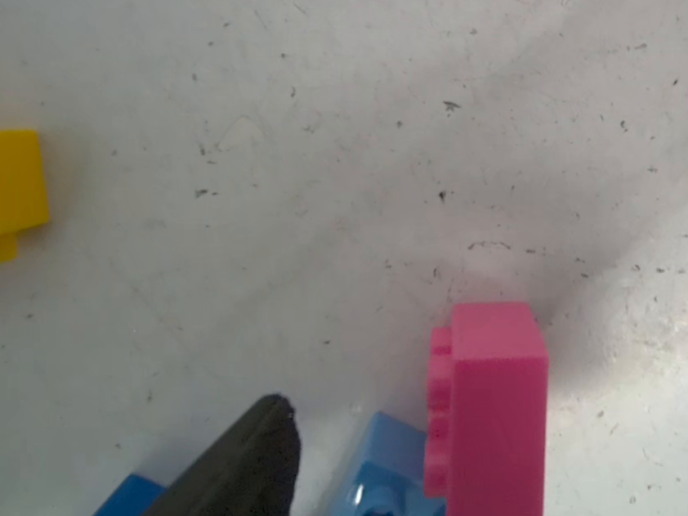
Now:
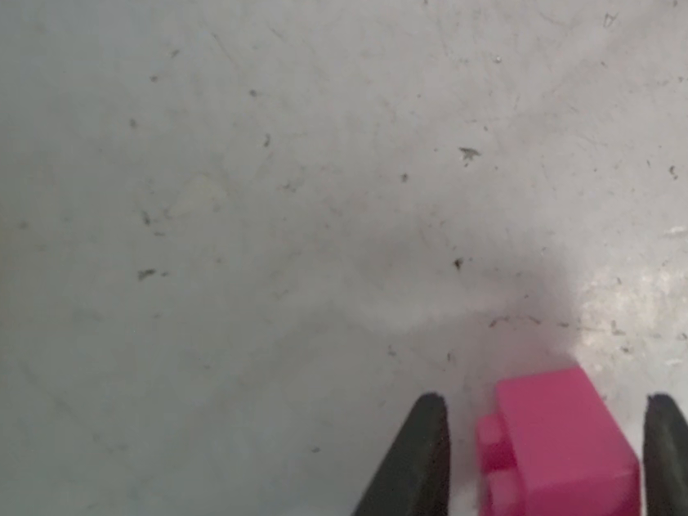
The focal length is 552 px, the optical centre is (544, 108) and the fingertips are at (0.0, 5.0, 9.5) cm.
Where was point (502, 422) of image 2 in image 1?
[450, 325]
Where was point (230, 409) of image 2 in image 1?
[261, 304]
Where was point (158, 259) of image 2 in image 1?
[210, 182]
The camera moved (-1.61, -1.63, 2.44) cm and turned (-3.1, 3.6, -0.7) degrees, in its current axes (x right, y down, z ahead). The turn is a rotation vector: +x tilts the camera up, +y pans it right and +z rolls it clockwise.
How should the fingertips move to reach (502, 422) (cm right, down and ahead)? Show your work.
Same point in image 1: (450, 325)
Lens distortion: small
Without the rotation = (450, 325) rotated by (3.1, -3.6, 0.7) degrees = (414, 292)
Shift in y = 292 − 422 = -130 px
Pixels from centre = 292 − 108 = 184 px
Depth = (focal length × move down − pixels from centre × move ahead) ÷ shift = (552 × (-1.63) − 184 × 2.44) ÷ (-130) = (-899.76 − 448.96) ÷ (-130) = -1348.72 ÷ (-130) = 10.4 cm
Right of the camera ≈ -0.8 cm
Down from the camera ≈ 5.5 cm
From the fingertips = (right, down, depth) − fingertips = (-0.8, 5.5, 10.4) − (0.0, 5.0, 9.5) = (-0.8, 0.5, 0.9) cm
Between the fingers? maybe
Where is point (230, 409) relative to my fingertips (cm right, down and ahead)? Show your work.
Same point in image 1: (261, 304)
Lens distortion: small
Without the rotation = (261, 304) rotated by (3.1, -3.6, 0.7) degrees = (219, 273)
Shift in y = 273 − 409 = -136 px
Pixels from centre = 273 − 108 = 165 px
Depth = (focal length × move down − pixels from centre × move ahead) ÷ shift = (552 × (-1.63) − 165 × 2.44) ÷ (-136) = (-899.76 − 402.6) ÷ (-136) = -1302.36 ÷ (-136) = 9.6 cm
Right of the camera ≈ -5.5 cm
Down from the camera ≈ 4.9 cm
From the fingertips = (right, down, depth) − fingertips = (-5.5, 4.9, 9.6) − (0.0, 5.0, 9.5) = (-5.5, -0.1, 0.1) cm
Between the fingers? no
